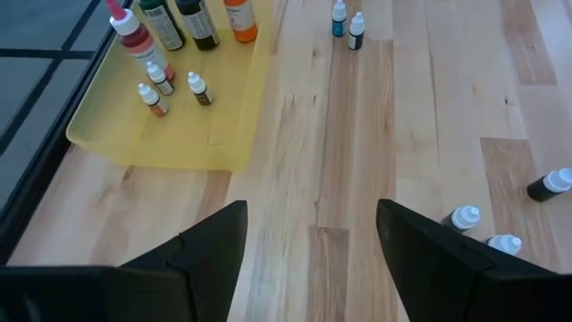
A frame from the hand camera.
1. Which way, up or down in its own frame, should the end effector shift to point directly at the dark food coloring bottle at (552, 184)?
down
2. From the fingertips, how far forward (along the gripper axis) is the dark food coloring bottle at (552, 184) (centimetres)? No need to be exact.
13 cm
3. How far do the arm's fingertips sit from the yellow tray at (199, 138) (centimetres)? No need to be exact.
27 cm
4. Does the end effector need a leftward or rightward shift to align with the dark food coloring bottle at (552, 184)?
right
